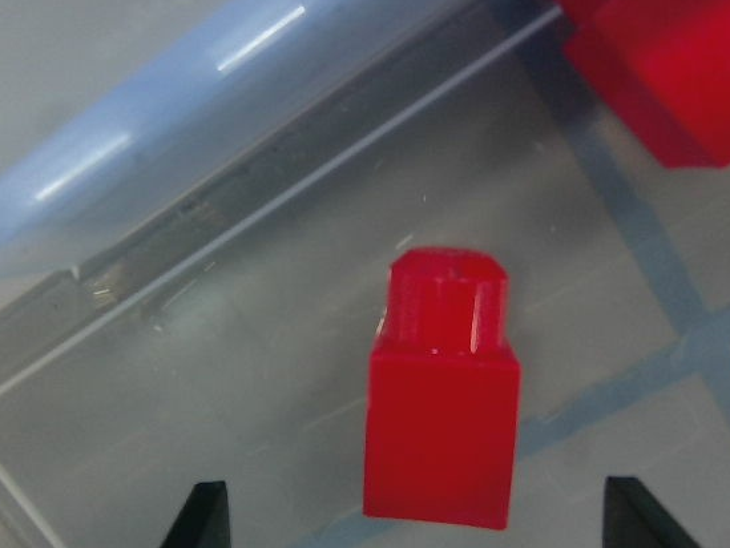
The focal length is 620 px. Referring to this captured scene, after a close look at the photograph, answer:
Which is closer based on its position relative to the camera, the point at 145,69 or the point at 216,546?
the point at 145,69

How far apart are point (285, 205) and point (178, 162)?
0.030 metres

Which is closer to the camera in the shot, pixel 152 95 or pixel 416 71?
pixel 152 95

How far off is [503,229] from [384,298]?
0.035 meters

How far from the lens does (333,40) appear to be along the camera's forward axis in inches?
5.00

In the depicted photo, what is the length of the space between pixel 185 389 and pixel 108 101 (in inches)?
3.92

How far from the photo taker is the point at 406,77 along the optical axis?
150 mm

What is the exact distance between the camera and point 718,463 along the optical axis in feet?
0.526

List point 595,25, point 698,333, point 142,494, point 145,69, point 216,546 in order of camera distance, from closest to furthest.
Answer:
point 145,69 < point 595,25 < point 216,546 < point 698,333 < point 142,494

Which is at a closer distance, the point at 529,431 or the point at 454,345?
the point at 454,345

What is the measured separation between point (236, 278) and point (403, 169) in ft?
0.172

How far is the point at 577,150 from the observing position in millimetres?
149

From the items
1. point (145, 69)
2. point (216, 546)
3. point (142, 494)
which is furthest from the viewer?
point (142, 494)

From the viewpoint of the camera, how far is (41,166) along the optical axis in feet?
0.312

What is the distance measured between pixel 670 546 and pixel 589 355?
53 mm

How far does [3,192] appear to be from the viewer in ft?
0.312

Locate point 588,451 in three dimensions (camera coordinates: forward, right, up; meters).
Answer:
(0.163, 0.059, -0.047)

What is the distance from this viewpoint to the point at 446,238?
157 mm

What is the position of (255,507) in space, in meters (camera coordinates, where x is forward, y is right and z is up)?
(0.175, -0.031, -0.066)

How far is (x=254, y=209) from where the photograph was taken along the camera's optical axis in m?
0.160

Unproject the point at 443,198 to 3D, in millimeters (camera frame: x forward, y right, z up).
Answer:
(155, 20, 19)

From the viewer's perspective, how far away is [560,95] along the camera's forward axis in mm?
147

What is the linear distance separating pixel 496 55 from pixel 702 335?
0.087 m
